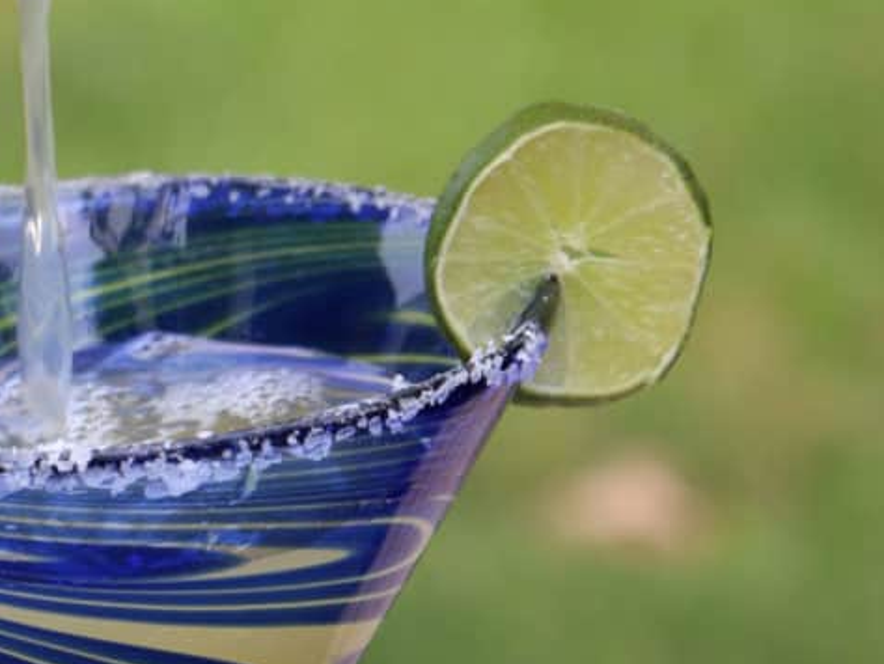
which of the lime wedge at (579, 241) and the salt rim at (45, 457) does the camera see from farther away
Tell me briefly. The lime wedge is further.
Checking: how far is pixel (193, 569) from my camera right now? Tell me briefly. 50.7 cm.
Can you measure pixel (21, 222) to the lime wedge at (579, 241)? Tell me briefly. Approximately 8.5 cm.
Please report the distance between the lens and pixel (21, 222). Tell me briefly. Roughly 59.6 cm from the viewpoint.
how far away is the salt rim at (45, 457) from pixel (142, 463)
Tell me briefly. Approximately 1.2 cm.
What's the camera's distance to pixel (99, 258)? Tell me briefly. Depth: 60.1 cm.
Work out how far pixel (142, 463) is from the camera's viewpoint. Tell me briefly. It's about 48.9 cm away.
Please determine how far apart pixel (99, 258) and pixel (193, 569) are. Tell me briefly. About 10.2 cm.
